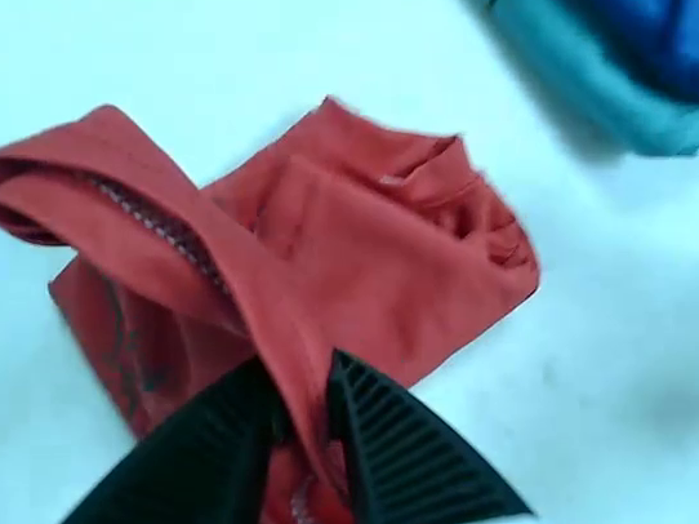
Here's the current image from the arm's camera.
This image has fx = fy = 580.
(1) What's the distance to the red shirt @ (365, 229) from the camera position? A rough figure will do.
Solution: Roughly 221 millimetres from the viewpoint.
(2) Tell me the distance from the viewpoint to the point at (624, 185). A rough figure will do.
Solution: It's about 246 millimetres away.
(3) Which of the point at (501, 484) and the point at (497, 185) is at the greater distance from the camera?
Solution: Farther: the point at (497, 185)
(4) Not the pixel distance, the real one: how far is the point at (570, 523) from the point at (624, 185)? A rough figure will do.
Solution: It's about 145 millimetres.
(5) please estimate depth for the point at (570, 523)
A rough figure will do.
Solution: About 248 millimetres from the camera.
